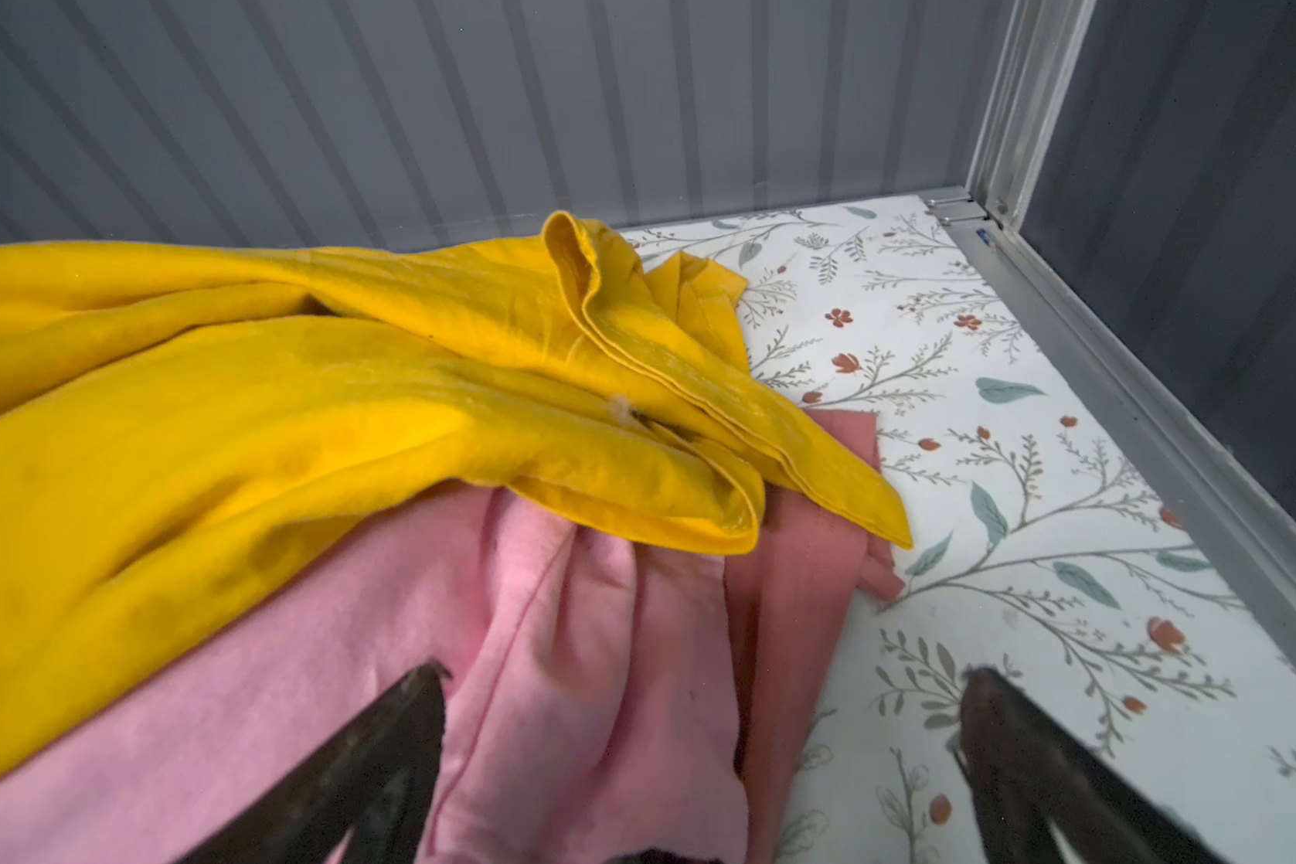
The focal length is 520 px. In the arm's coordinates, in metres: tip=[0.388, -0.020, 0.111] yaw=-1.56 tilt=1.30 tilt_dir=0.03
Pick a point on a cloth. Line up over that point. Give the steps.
Cloth: pixel (212, 419)
Going straight down, the gripper lands at: (716, 793)
Offset right in the image: about -0.099 m
Offset up in the image: about 0.042 m
Image right, in the arm's axes = (cos(yaw), sin(yaw)) = (cos(-1.56), sin(-1.56)) = (0.011, -1.000)
Image up, in the arm's axes = (-sin(yaw), cos(yaw)) = (1.000, 0.011)
Move = offset right * image right + offset up * image up = -0.099 * (0.011, -1.000) + 0.042 * (1.000, 0.011) = (0.041, 0.099) m
New position = tip + move = (0.388, -0.020) + (0.041, 0.099) = (0.429, 0.079) m
Distance to move = sqrt(0.041^2 + 0.099^2) = 0.107 m
Lined up before the move (within 0.02 m)? 0.107 >= 0.02, so no
